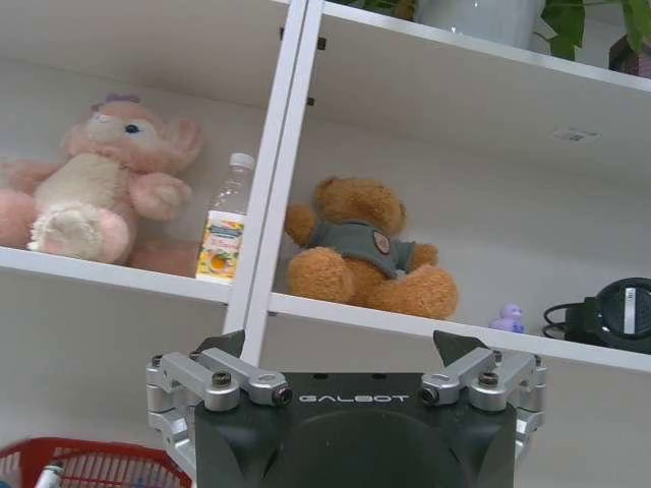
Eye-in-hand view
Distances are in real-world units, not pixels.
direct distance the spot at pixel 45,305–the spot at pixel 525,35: 77 cm
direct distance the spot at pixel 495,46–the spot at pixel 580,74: 11 cm
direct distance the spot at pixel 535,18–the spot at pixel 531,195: 29 cm
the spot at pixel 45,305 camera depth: 57 cm
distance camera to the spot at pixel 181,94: 66 cm
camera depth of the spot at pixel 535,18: 54 cm
